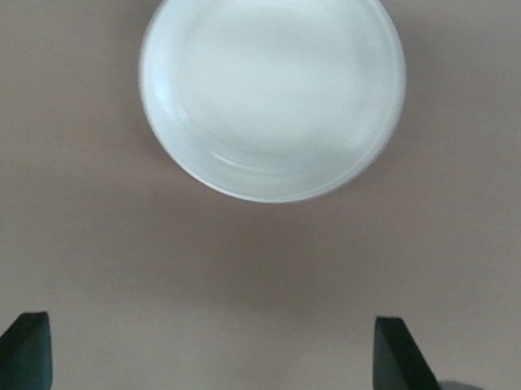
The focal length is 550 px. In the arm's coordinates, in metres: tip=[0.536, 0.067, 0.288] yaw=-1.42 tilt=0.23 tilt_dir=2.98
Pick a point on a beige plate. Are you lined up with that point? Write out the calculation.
Beige plate: pixel (273, 75)
Going straight down, the gripper lands at: (262, 84)
Gap right in the picture ≈ 0.008 m
Gap up in the picture ≈ 0.008 m
Picture right, in the arm's axes = (cos(yaw), sin(yaw)) = (cos(-1.42), sin(-1.42)) = (0.150, -0.989)
Picture up, in the arm's axes = (-sin(yaw), cos(yaw)) = (0.989, 0.150)
Move = gap right × picture right + gap up × picture up = 0.008 × (0.150, -0.989) + 0.008 × (0.989, 0.150) = (0.009, -0.007) m
Target = tip + move = (0.536, 0.067) + (0.009, -0.007) = (0.545, 0.060) m
Length of the move = √(0.009² + (-0.007)²) = 0.011 m
Lined up (within 0.02 m)? 0.011 < 0.02, so yes
